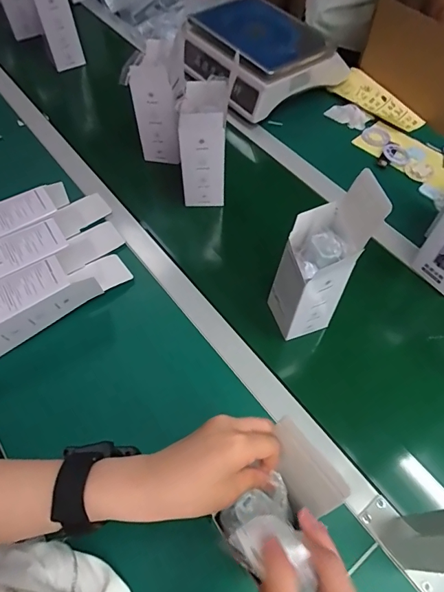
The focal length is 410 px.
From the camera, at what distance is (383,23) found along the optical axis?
2.758ft

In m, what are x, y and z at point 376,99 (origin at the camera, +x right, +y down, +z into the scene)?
(0.346, -0.440, 0.908)

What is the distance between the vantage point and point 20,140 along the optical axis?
0.82 meters

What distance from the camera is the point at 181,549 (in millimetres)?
520

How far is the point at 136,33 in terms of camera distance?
102.2 cm

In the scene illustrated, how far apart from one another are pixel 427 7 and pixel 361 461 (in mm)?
984

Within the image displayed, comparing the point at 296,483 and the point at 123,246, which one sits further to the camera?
the point at 123,246

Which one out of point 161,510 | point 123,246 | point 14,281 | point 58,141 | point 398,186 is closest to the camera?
point 161,510

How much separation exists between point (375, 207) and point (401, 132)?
1.794ft

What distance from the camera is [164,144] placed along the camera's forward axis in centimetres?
77.6

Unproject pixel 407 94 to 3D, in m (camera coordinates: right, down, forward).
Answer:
(0.403, -0.437, 0.879)

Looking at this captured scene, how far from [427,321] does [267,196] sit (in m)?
0.48

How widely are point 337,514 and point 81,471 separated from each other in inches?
13.38

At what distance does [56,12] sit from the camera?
0.88 metres

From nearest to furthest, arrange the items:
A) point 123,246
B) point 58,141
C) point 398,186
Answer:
point 123,246, point 398,186, point 58,141

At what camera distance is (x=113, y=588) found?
0.40m

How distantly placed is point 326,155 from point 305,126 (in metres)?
0.08

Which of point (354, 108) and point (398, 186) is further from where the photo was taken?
point (354, 108)

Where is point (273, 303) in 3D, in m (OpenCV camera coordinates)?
(0.076, 0.011, 0.595)

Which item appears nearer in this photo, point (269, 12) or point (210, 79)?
point (210, 79)

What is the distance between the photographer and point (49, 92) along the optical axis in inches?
42.72

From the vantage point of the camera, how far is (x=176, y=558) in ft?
1.69

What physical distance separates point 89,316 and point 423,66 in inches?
32.43
